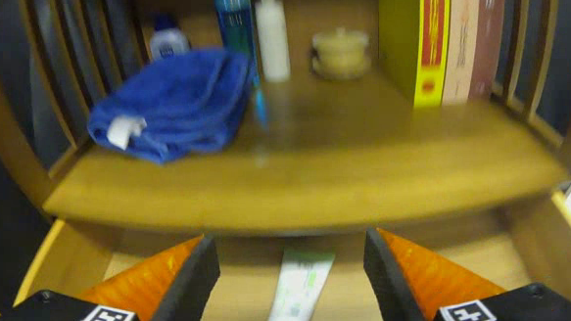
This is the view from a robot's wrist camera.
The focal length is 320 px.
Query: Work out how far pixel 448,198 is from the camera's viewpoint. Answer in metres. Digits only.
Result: 0.250
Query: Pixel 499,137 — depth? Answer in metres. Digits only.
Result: 0.299
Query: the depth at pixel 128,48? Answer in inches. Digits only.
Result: 17.7
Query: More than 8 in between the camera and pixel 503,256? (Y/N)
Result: Y
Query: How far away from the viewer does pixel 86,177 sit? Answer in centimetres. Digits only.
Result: 31.8
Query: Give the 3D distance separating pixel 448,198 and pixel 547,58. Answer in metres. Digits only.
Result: 0.209
